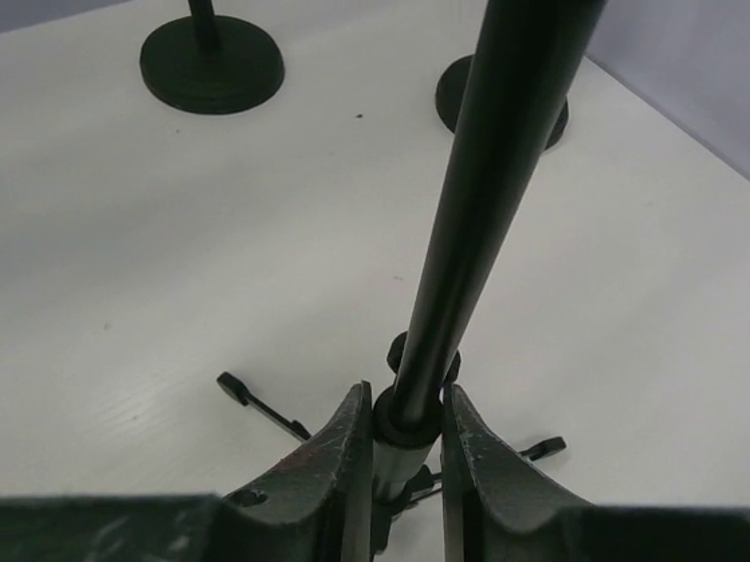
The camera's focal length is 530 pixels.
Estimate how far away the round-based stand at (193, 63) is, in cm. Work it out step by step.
Actual span ≈ 10.7 cm
Opposite edges: (140, 63), (282, 63)
Apparent span = 282 − 140 = 142 px
Depth = focal length × actual span / apparent span = 530 × 10.7 / 142 = 39.9 cm
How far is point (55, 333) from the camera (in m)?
0.298
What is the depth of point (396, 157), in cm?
40.6
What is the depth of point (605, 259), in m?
0.385
